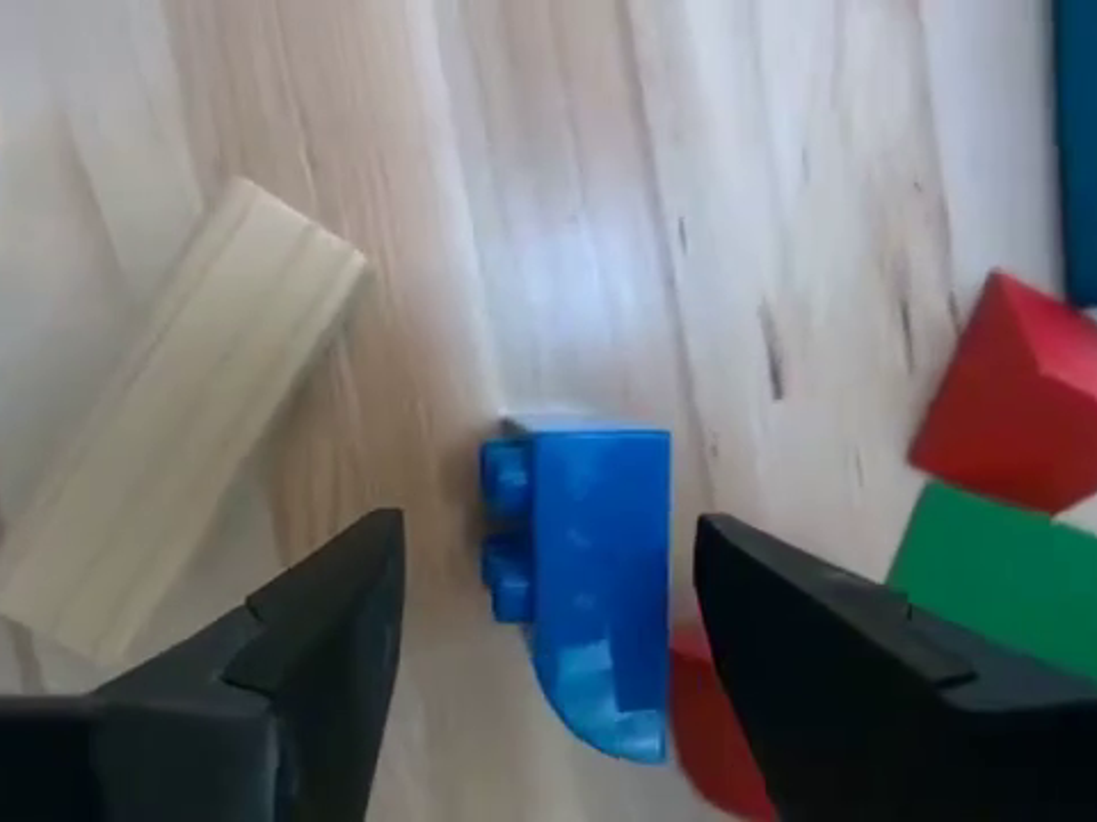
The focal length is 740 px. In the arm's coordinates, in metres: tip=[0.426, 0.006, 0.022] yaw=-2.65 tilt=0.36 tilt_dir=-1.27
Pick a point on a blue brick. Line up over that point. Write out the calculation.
Blue brick: pixel (583, 576)
Going straight down, the gripper lands at: (554, 540)
Offset right in the picture ≈ 0.002 m
Offset up in the picture ≈ -0.002 m
Picture right, in the arm's axes = (cos(yaw), sin(yaw)) = (cos(-2.65), sin(-2.65)) = (-0.882, -0.472)
Picture up, in the arm's axes = (-sin(yaw), cos(yaw)) = (0.472, -0.882)
Move = offset right × picture right + offset up × picture up = 0.002 × (-0.882, -0.472) + (-0.002) × (0.472, -0.882) = (-0.003, 0.001) m
Target = tip + move = (0.426, 0.006) + (-0.003, 0.001) = (0.423, 0.007) m
Length of the move = √((-0.003)² + 0.001²) = 0.003 m
Already lined up (within 0.02 m)? 0.003 < 0.02, so yes
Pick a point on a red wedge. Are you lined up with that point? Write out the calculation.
Red wedge: pixel (1047, 391)
Going straight down, the gripper lands at: (554, 540)
Offset right in the picture ≈ 0.083 m
Offset up in the picture ≈ 0.023 m
Picture right, in the arm's axes = (cos(yaw), sin(yaw)) = (cos(-2.65), sin(-2.65)) = (-0.882, -0.472)
Picture up, in the arm's axes = (-sin(yaw), cos(yaw)) = (0.472, -0.882)
Move = offset right × picture right + offset up × picture up = 0.083 × (-0.882, -0.472) + 0.023 × (0.472, -0.882) = (-0.062, -0.059) m
Target = tip + move = (0.426, 0.006) + (-0.062, -0.059) = (0.364, -0.053) m
Length of the move = √((-0.062)² + (-0.059)²) = 0.086 m
Lined up (within 0.02 m)? 0.086 ≥ 0.02, so no
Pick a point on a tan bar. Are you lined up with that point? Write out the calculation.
Tan bar: pixel (165, 412)
Going straight down, the gripper lands at: (554, 540)
Offset right in the picture ≈ -0.058 m
Offset up in the picture ≈ 0.019 m
Picture right, in the arm's axes = (cos(yaw), sin(yaw)) = (cos(-2.65), sin(-2.65)) = (-0.882, -0.472)
Picture up, in the arm's axes = (-sin(yaw), cos(yaw)) = (0.472, -0.882)
Move = offset right × picture right + offset up × picture up = -0.058 × (-0.882, -0.472) + 0.019 × (0.472, -0.882) = (0.060, 0.011) m
Target = tip + move = (0.426, 0.006) + (0.060, 0.011) = (0.486, 0.017) m
Length of the move = √(0.060² + 0.011²) = 0.061 m
Lined up (within 0.02 m)? 0.061 ≥ 0.02, so no
